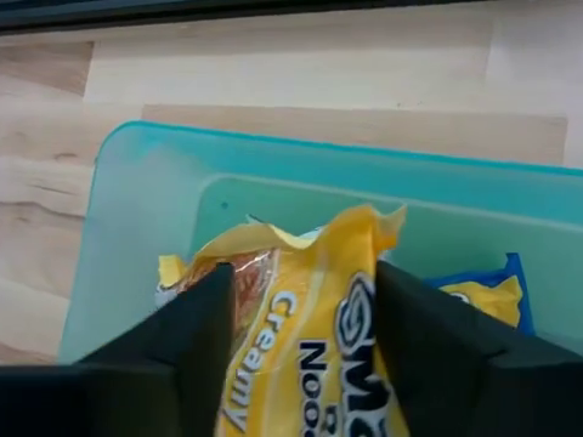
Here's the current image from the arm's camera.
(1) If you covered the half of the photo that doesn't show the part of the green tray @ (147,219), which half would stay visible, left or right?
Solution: left
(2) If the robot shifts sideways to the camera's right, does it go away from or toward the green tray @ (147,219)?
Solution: away from
